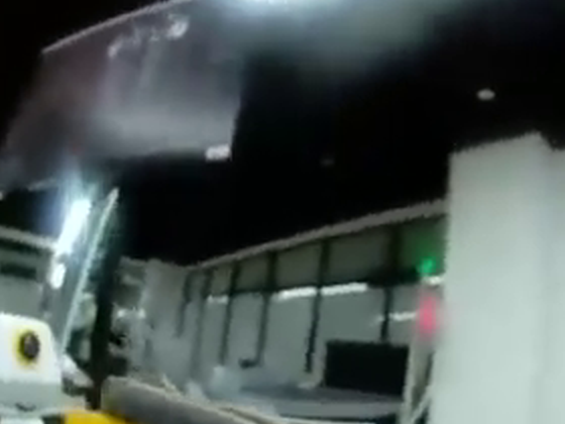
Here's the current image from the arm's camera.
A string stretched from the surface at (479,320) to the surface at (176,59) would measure 246 cm.
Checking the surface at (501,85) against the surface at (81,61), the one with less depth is the surface at (81,61).
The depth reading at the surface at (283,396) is 222 cm.
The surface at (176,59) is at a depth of 65 cm.
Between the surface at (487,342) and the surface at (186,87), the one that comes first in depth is the surface at (186,87).
